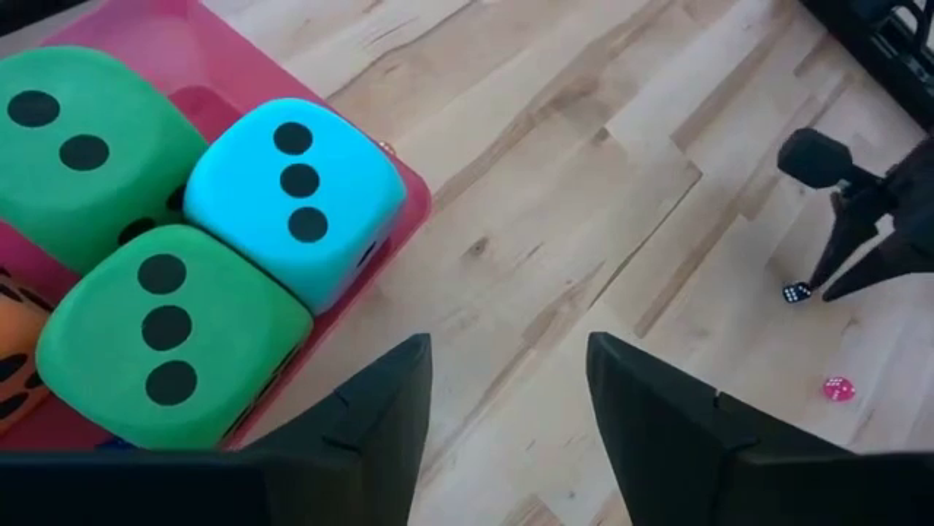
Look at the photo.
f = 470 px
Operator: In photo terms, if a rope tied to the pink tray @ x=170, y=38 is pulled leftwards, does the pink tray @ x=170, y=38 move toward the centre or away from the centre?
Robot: away from the centre
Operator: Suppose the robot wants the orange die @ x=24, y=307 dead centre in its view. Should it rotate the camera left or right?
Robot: left
